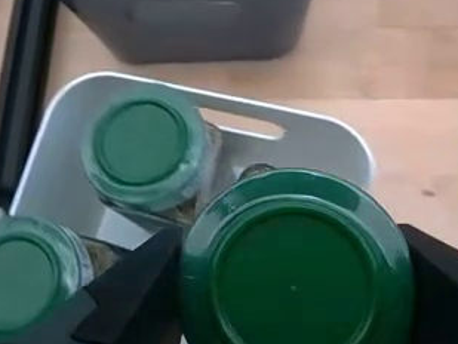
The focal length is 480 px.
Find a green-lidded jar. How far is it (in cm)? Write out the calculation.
Location: (295, 278)
Edge pixels: (181, 289), (412, 289)
Size in pixels = 412 − 181 = 231 px
Actual size ≈ 4.2 cm
Depth = focal length × actual size ÷ size in pixels = 480 × 4.2 ÷ 231 = 8.7 cm
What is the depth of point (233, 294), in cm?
8.7
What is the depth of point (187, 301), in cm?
8.9
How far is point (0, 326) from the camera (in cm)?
15.1
